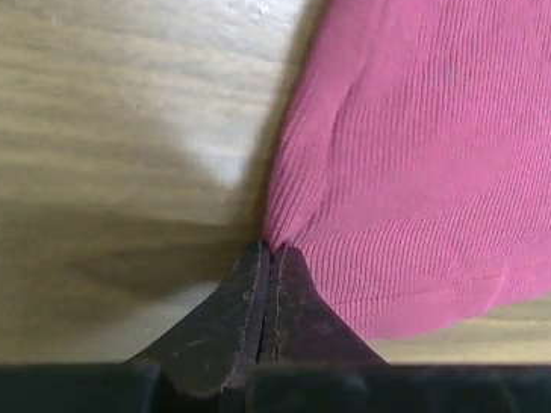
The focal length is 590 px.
distance camera the point at <548, 73>
Give it in inches. Answer in JSON.
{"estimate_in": 6.7}
Please verify whether the lens is less than 2 in from the point at <77, 165>. Answer in JSON.
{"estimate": false}
does the point at <294, 142> sit closer to the lens than the point at <185, 350> does
Answer in JSON.
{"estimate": false}
What's the depth to the point at <547, 316>? Give it in inches. Answer in JSON.
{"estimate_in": 8.9}
Check which of the point at <323, 189> and the point at <230, 333> is farther from the camera. Answer in JSON.
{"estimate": "point at <323, 189>"}
